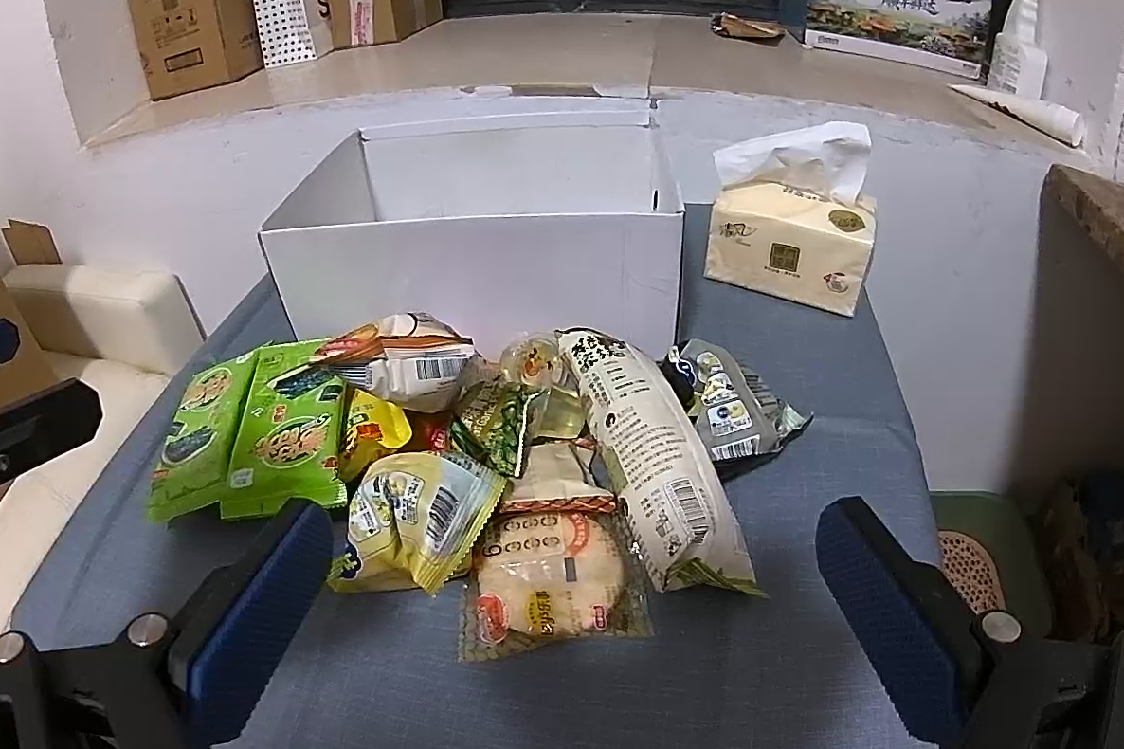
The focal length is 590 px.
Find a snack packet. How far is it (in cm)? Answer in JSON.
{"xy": [682, 525], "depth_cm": 24.5}
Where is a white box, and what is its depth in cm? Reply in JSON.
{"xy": [514, 226], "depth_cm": 34.7}
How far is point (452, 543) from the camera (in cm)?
24.8
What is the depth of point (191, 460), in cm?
31.0
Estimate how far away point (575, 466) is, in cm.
31.2
